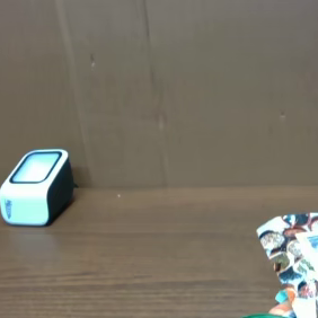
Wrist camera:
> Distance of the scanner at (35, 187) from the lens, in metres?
0.571 m
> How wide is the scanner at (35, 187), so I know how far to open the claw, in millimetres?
120 mm
